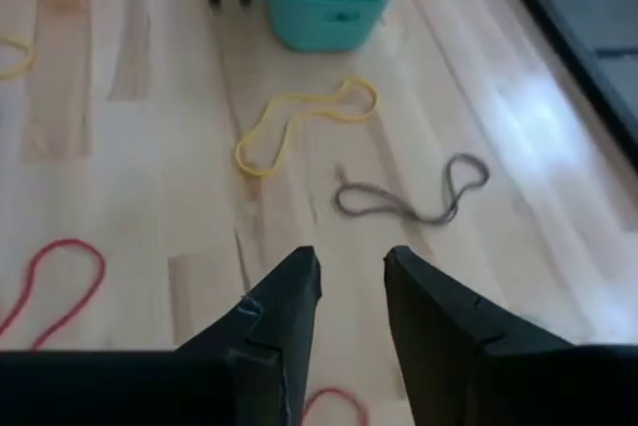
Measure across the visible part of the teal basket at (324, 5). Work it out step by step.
Real size ≈ 9.4 cm
Edge pixels: (268, 12), (381, 12)
Apparent size = 381 - 268 = 113 px
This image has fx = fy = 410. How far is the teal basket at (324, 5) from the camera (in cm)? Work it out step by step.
Distance = focal length * real size / apparent size = 410 * 9.4 / 113 = 34.1 cm
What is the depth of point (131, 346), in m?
0.23
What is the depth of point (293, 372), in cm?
6.6
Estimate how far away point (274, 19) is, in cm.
34.6
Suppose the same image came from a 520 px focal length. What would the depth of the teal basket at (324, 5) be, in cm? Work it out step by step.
Distance = focal length * real size / apparent size = 520 * 9.4 / 113 = 43.3 cm
